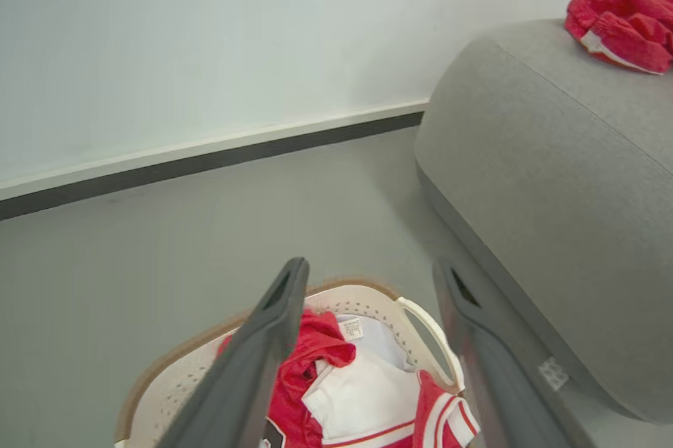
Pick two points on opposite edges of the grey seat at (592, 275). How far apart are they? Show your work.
True size ≈ 44.0 cm
Endpoints: (592, 58), (592, 393)
Size in pixels = 393 - 58 = 335 px
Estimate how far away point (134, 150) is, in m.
0.527
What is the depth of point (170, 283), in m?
0.486
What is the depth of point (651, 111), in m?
0.317
